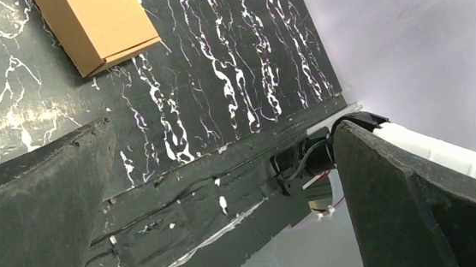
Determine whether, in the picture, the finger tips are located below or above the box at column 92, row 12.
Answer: below
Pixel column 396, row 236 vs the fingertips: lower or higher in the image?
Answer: lower
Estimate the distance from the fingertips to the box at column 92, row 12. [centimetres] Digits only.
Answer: 32.2
